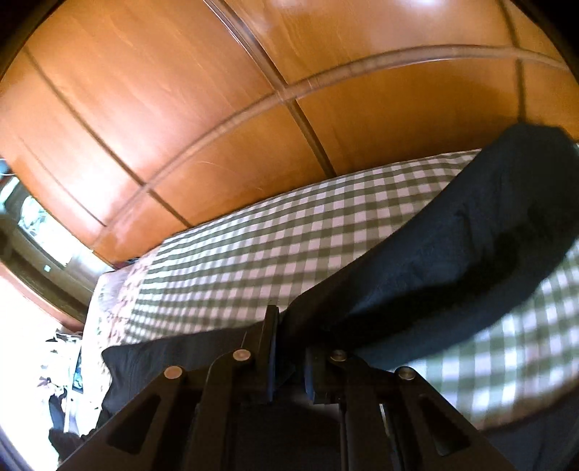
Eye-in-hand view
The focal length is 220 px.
Relative to the camera, the point at (119, 379) sits at a depth of 280 mm.
As for the point at (315, 270) and the point at (136, 222), the farther away is the point at (136, 222).
The point at (427, 118) sits deeper in the scene than the point at (403, 375), by 171 mm.
